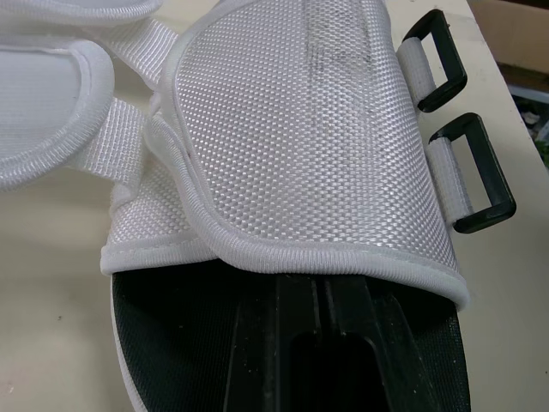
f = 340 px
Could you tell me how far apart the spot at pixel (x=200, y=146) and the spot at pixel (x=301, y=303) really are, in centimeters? 4.9
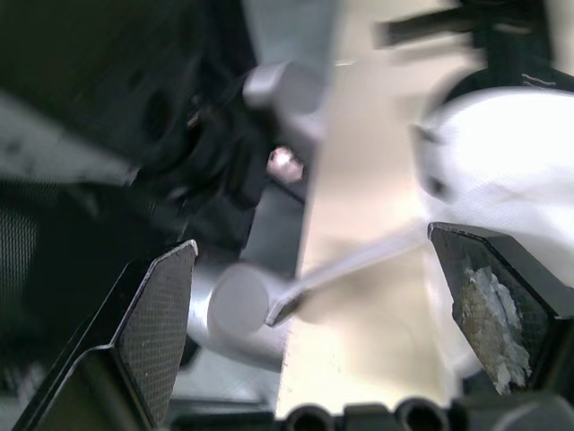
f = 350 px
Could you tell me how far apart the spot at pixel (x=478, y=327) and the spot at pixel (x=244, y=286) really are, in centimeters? 25.6
